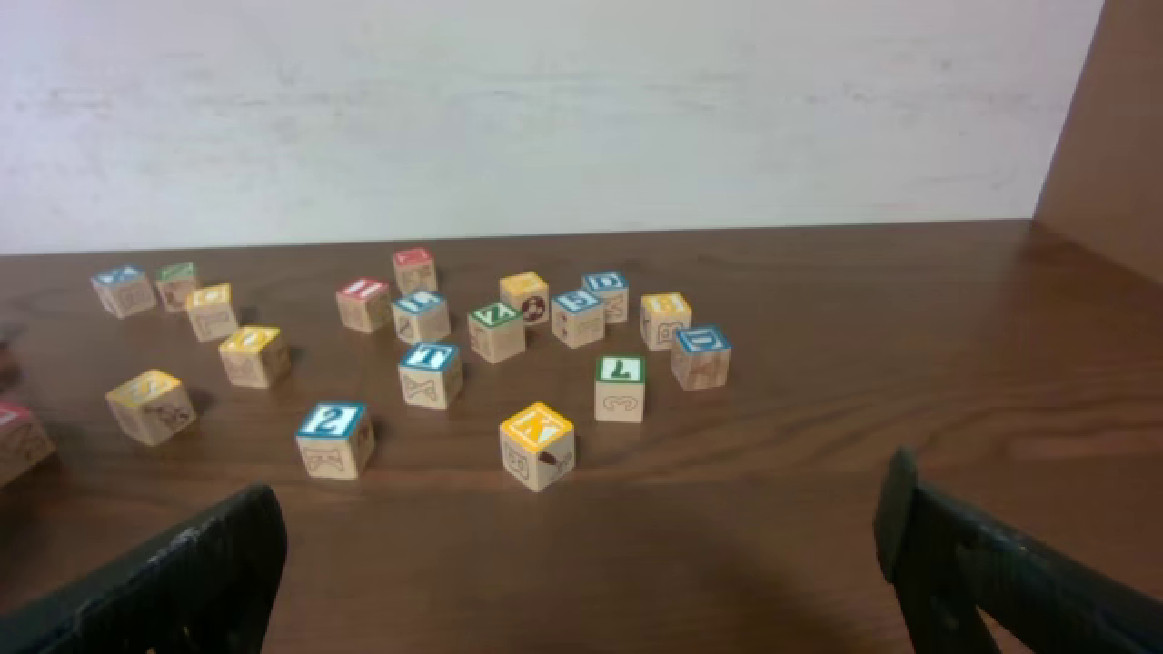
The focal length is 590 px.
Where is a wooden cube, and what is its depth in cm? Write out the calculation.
Location: (151, 406)
Edges: (137, 379), (168, 436)
Size in the image = √((168 - 137)² + (436 - 379)²) = 65 px
True size ≈ 3.9 cm
Distance = focal length × true size / size in the image = 590 × 3.9 / 65 = 35.4 cm
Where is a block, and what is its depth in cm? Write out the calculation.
Location: (538, 455)
Edges: (518, 412), (558, 477)
Size in the image = √((558 - 518)² + (477 - 412)²) = 76 px
True size ≈ 4.1 cm
Distance = focal length × true size / size in the image = 590 × 4.1 / 76 = 31.8 cm
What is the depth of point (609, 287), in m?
0.451
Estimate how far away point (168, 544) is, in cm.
7.2
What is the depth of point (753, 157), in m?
0.595
